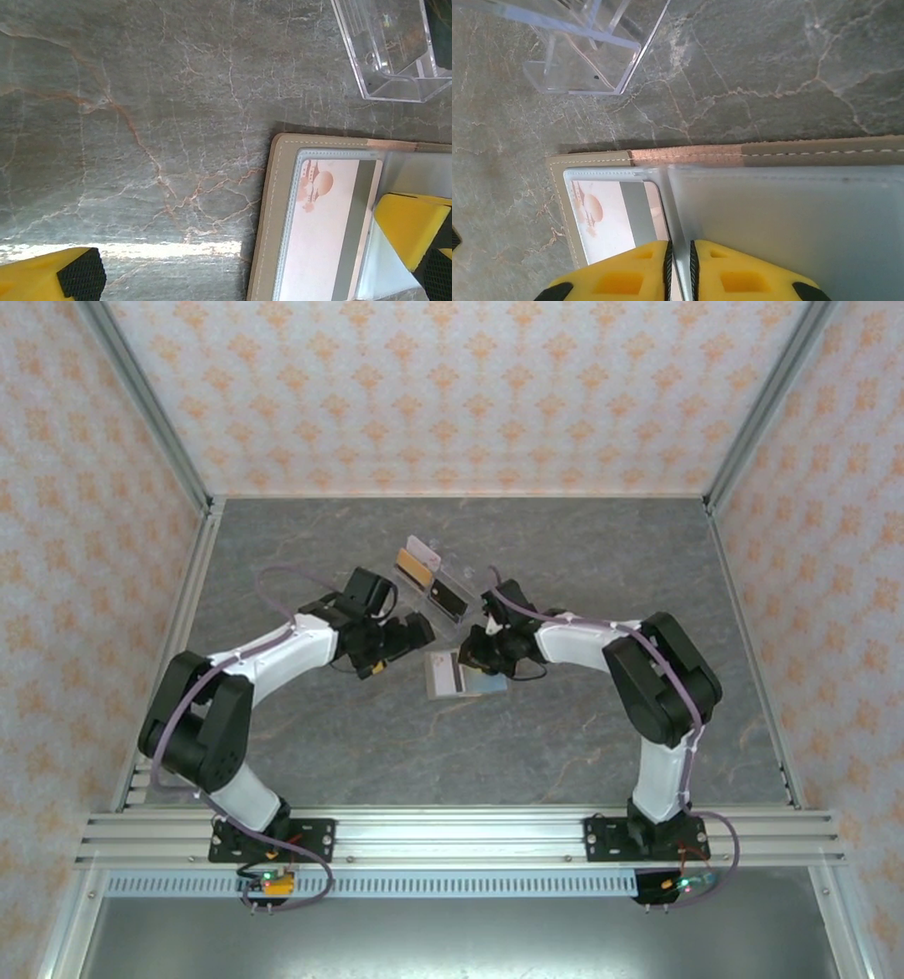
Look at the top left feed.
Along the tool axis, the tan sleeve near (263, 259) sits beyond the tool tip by 5 centimeters.
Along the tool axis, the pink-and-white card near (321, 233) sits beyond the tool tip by 7 centimeters.
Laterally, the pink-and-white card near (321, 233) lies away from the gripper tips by 3 centimeters to the right.
